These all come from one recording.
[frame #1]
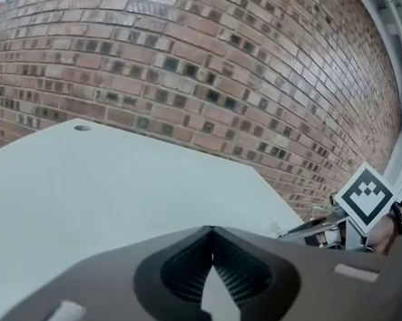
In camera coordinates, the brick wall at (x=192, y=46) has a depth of 16 inches.
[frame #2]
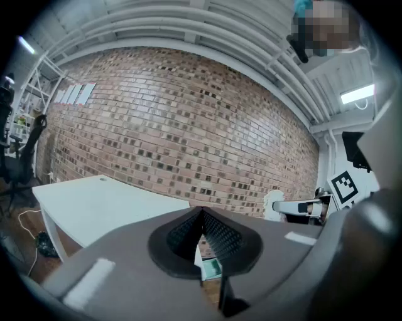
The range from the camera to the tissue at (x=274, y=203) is 7 inches.
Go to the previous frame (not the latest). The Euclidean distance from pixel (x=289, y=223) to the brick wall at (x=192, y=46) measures 26 inches.
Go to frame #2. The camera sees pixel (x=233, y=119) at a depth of 35 inches.
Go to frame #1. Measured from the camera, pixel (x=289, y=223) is 12 inches away.
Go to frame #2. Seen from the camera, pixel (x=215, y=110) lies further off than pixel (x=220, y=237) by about 30 inches.
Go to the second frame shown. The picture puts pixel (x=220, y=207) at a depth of 32 inches.
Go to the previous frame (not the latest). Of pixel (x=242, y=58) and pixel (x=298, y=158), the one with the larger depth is pixel (x=298, y=158).
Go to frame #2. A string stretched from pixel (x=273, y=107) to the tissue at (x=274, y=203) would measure 59 inches.
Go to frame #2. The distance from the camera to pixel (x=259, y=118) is 38 inches.
